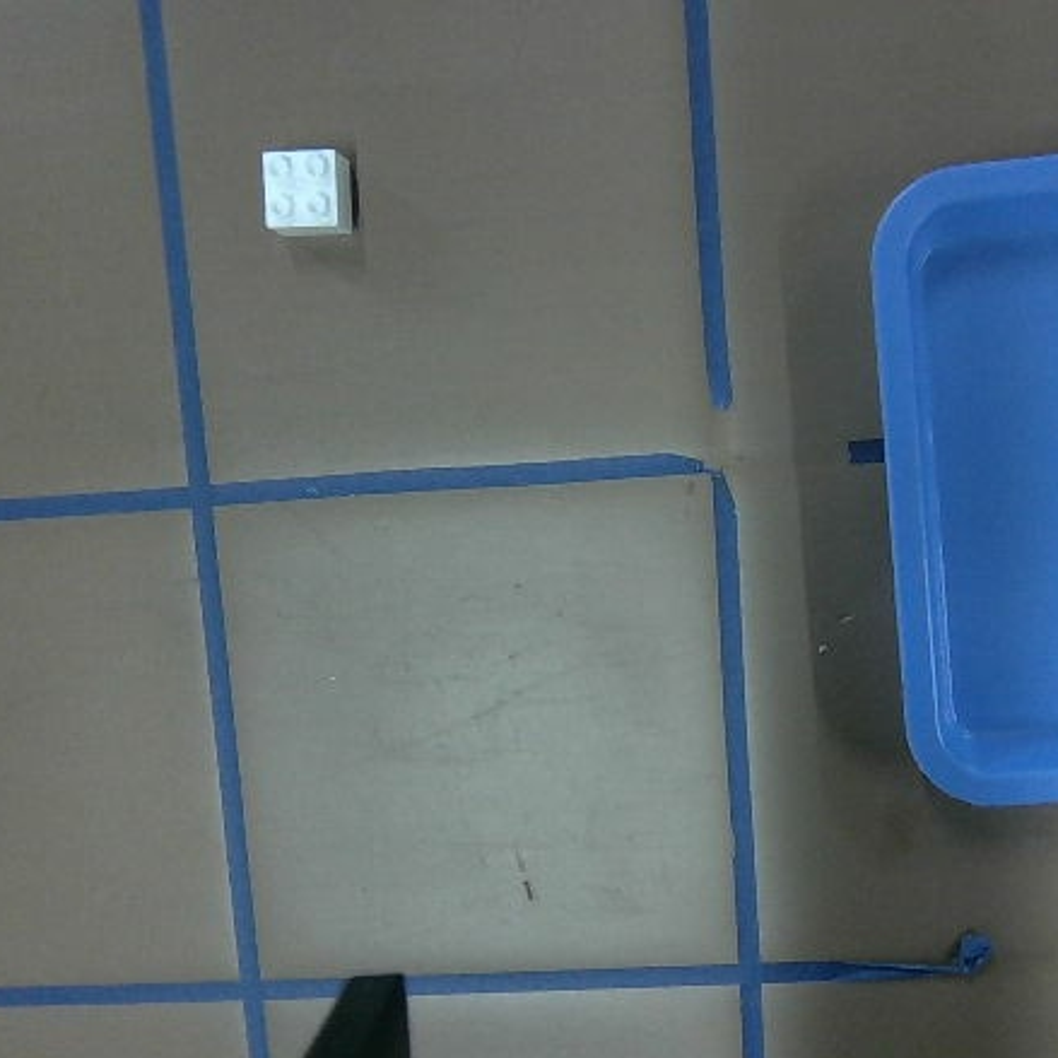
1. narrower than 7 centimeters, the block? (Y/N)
Y.
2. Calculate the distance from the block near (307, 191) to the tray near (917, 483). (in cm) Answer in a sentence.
I'd say 29.0 centimeters.
